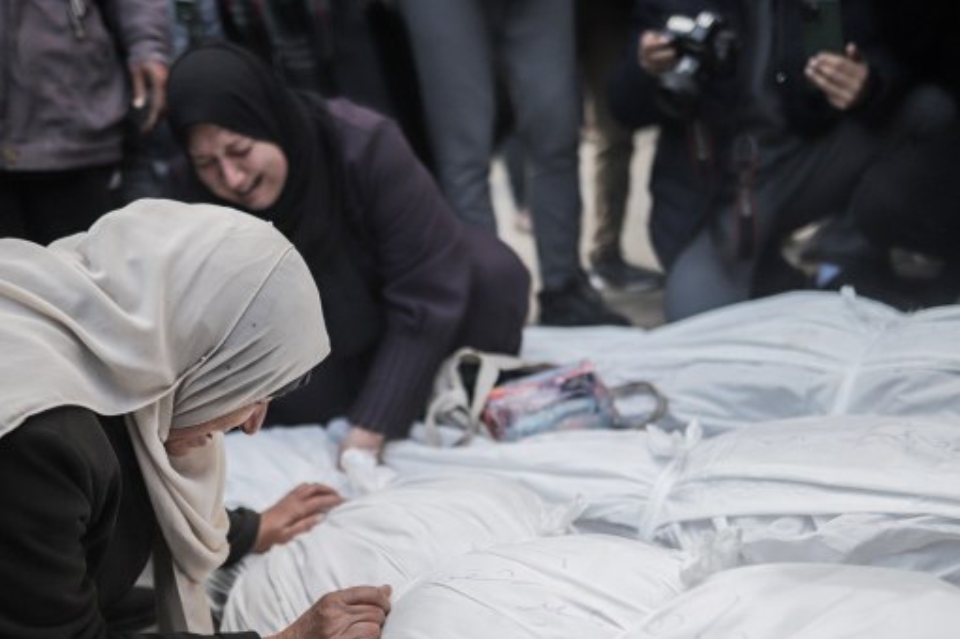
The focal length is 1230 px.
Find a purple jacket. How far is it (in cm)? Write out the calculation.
Location: (406, 282)
Endpoints: (395, 124), (399, 436)
Span in the image = √((399 − 395)² + (436 − 124)²) = 312 px
True span ≈ 56.1 cm
Depth = focal length × true span ÷ span in the image = 1230 × 56.1 ÷ 312 = 221.2 cm
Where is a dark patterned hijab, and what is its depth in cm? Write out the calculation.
Location: (278, 124)
Endpoints: (200, 46), (365, 294)
Span in the image = √((365 − 200)² + (294 − 46)²) = 298 px
True span ≈ 50.3 cm
Depth = focal length × true span ÷ span in the image = 1230 × 50.3 ÷ 298 = 207.6 cm
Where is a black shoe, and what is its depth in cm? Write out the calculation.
Location: (575, 305)
Endpoints: (538, 299), (630, 320)
Span in the image = √((630 − 538)² + (320 − 299)²) = 94 px
True span ≈ 21.6 cm
Depth = focal length × true span ÷ span in the image = 1230 × 21.6 ÷ 94 = 282.6 cm
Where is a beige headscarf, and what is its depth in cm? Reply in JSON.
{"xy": [42, 352], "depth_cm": 129.2}
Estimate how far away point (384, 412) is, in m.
2.17
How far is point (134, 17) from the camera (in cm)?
232.7
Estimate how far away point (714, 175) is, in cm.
259.0
